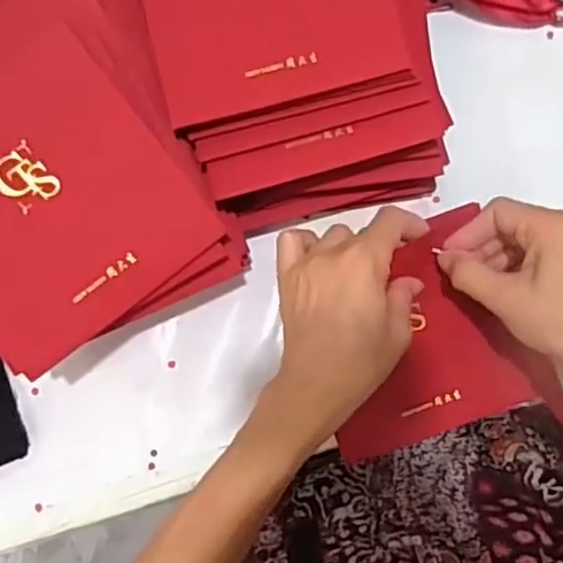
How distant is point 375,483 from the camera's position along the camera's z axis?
55.7 centimetres

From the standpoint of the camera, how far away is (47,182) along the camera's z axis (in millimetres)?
382

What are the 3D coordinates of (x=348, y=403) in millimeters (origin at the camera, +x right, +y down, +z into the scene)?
(37, 65, 351)

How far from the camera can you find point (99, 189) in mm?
387

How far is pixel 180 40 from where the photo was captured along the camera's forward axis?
0.40 metres

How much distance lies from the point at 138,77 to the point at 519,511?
401 mm

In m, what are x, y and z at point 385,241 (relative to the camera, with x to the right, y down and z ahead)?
(0.059, -0.021, 0.370)

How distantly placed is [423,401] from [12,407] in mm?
283

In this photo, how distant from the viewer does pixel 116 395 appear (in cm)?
47.3

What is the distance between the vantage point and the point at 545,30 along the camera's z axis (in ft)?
1.56

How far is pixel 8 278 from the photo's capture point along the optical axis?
38.1 centimetres

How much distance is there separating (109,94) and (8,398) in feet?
0.74

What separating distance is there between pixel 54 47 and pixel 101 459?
10.33 inches

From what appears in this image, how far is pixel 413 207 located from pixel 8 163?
259mm

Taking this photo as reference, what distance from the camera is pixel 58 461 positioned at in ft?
1.56

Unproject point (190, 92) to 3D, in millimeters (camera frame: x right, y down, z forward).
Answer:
(-50, -106, 394)

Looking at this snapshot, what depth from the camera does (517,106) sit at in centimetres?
47.8
